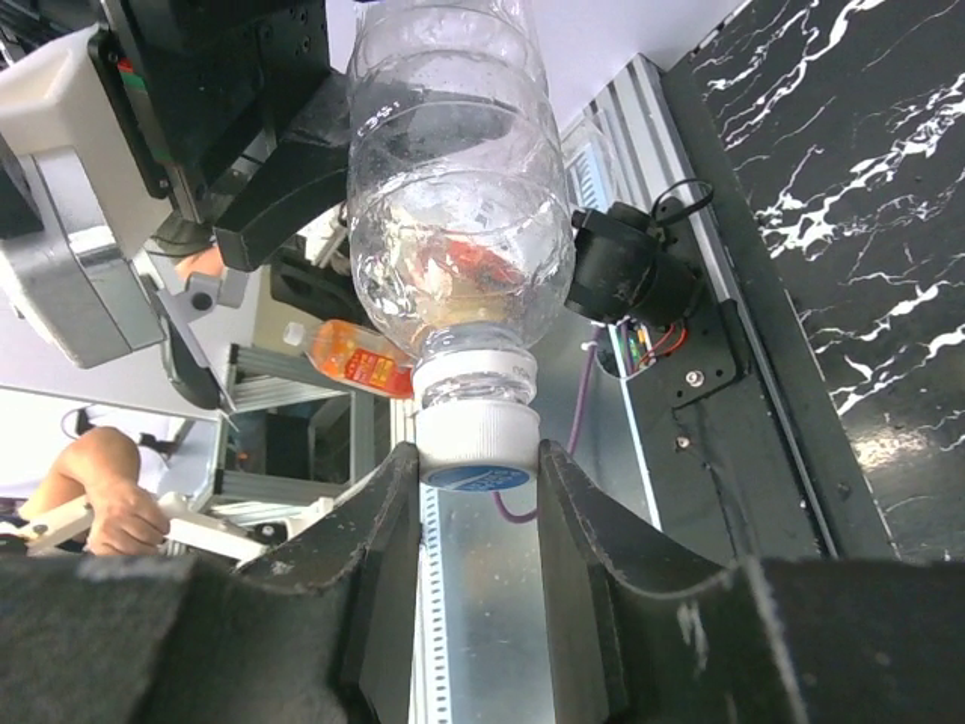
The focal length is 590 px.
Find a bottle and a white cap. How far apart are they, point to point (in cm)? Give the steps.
Bottle: pixel (454, 198), depth ≈ 14.7 cm
White cap: pixel (475, 430), depth ≈ 13.2 cm
Difference across the image ≈ 5.7 cm
Depth difference = 14.7 − 13.2 = 1.5 cm
Distance = √(difference across the image² + depth difference²) = √(5.7² + 1.5²) = 5.9 cm
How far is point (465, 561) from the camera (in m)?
0.716
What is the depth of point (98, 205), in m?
0.134
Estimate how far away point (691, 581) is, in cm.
4.0
